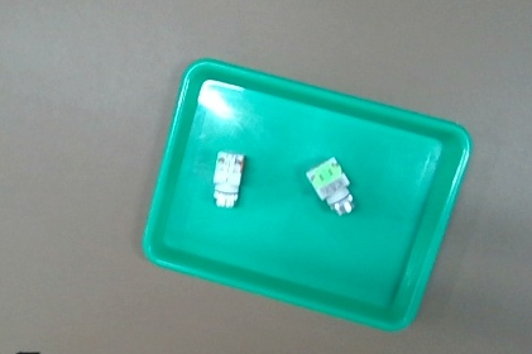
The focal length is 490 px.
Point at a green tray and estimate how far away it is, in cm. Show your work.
Location: (358, 266)
Edges: (163, 159), (443, 232)
Span in pixels = √((443 - 163)² + (232 - 159)²) = 289 px
Real span ≈ 33.7 cm
Distance from the camera = focal length · real span / span in pixels = 490 · 33.7 / 289 = 57.1 cm
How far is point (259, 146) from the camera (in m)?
0.59
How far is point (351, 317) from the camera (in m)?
0.59
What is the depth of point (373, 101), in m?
0.55
